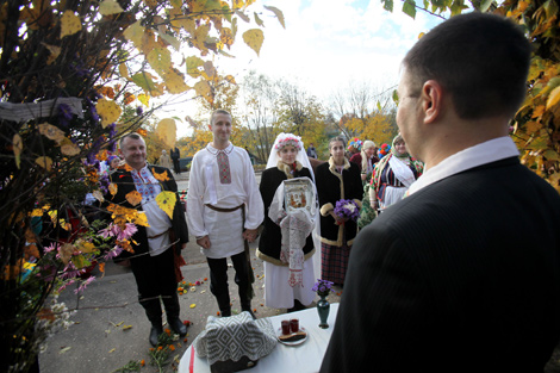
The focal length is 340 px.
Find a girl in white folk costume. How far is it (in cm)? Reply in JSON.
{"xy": [282, 232], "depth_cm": 298.7}
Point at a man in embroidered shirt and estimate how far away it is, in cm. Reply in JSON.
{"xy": [154, 236], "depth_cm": 273.9}
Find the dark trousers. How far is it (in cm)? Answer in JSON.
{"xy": [223, 280], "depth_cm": 291.1}
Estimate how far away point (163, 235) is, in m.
2.799
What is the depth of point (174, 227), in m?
2.797
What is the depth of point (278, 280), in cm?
310.2
